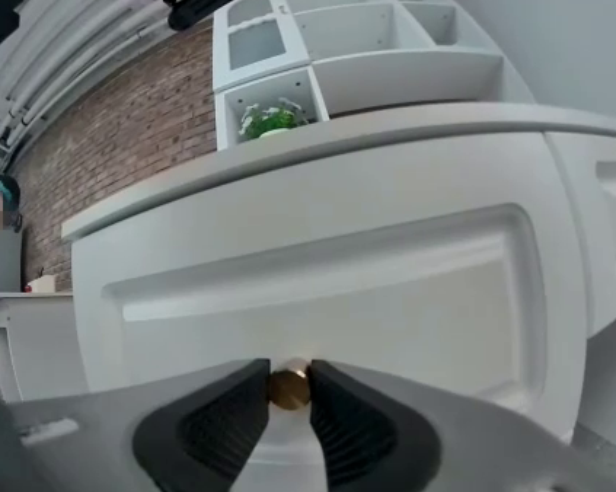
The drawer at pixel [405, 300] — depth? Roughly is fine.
I'd estimate 11 cm.
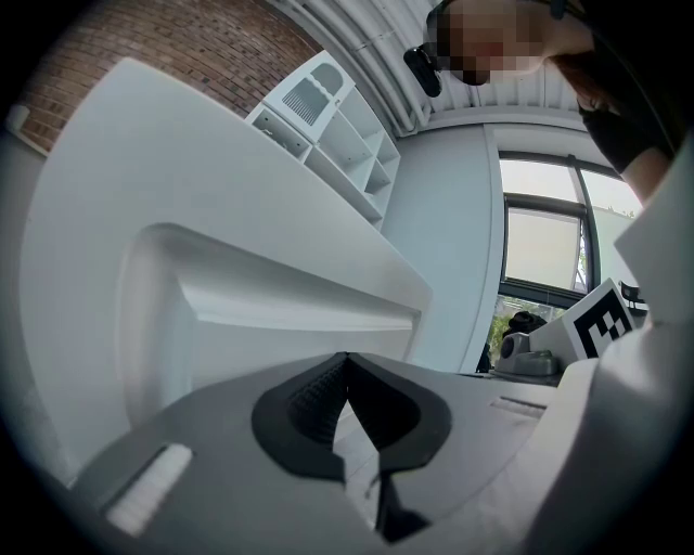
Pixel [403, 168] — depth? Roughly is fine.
I'd estimate 160 cm.
